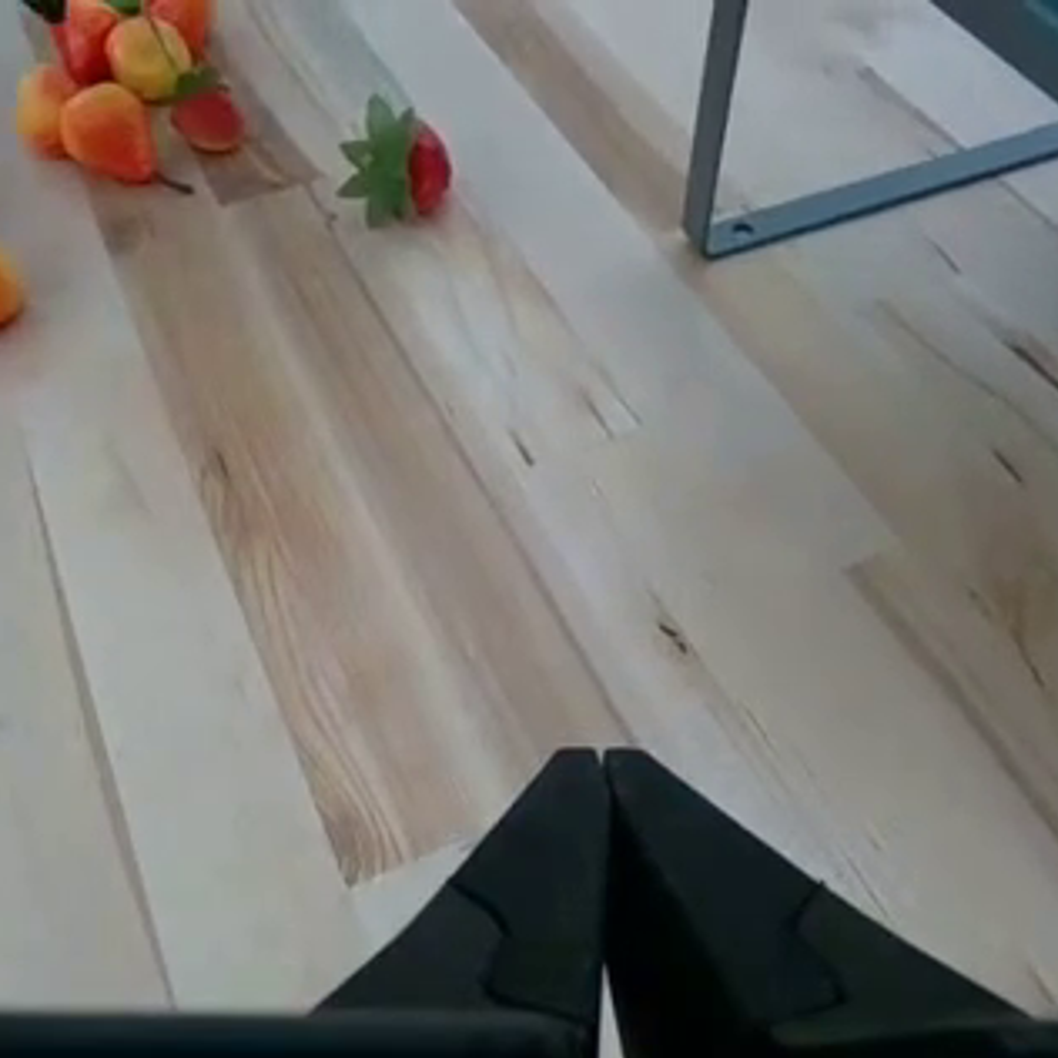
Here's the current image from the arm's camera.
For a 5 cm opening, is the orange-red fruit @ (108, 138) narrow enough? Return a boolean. true
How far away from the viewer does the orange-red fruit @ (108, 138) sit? ~39.5 cm
